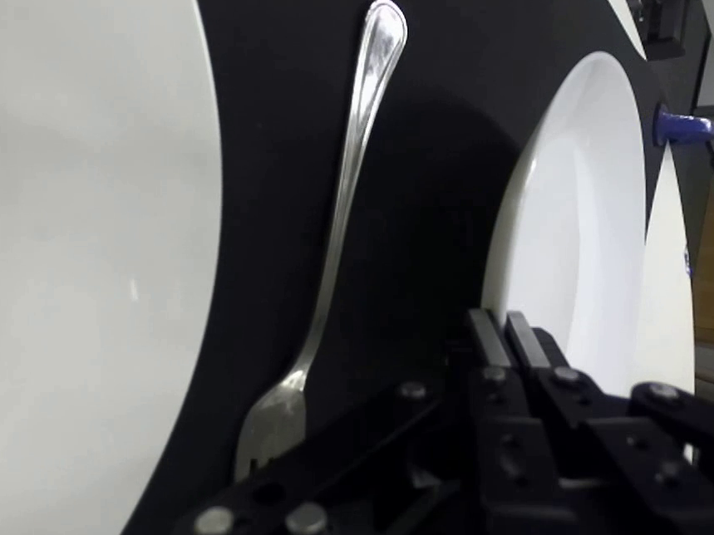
Q1. What is the distance between the camera and point (167, 240)? A rough figure will do. Say it as you would aloud.
A1. One hundred twenty-two millimetres

Q2. From where this photo was taken, how far away is point (199, 22)? A rough figure will do. Say it as you would aloud.
A2. One hundred twenty millimetres

Q3. please estimate depth for point (191, 366)
A rough figure will do. Say it as you would aloud.
A3. One hundred twenty-seven millimetres

Q4. Point (370, 252) is how far from the camera? A rough figure will do. Say it as you would aloud.
A4. One hundred ninety-four millimetres

Q5. I'd like the distance from the camera to point (457, 85). A rough figure will do. Say it as you would aloud.
A5. Two hundred twenty-two millimetres

Q6. Along the viewing direction, how far away is point (78, 360)? A rough figure will do. Say it as you would aloud.
A6. One hundred thirteen millimetres

Q7. How far off is point (167, 240) from point (606, 254)? A rough figure will do. Say it as you would aloud.
A7. Two hundred twenty-five millimetres

Q8. Calculate the distance from point (78, 360) to point (370, 252). A rough figure will do. Say it as you would aloud.
A8. One hundred two millimetres

